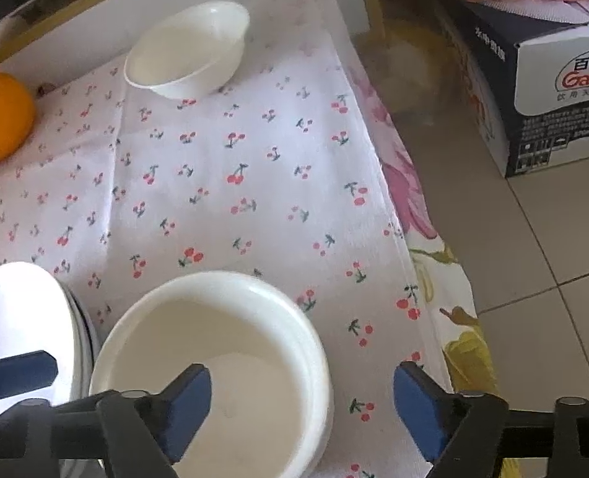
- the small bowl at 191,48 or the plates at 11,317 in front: the plates
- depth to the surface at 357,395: 217 millimeters
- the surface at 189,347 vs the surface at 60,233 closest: the surface at 189,347
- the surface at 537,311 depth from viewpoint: 508 millimeters
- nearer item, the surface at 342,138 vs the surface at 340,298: the surface at 340,298
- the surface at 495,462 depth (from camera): 65 millimeters
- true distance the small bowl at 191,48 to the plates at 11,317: 278 millimeters
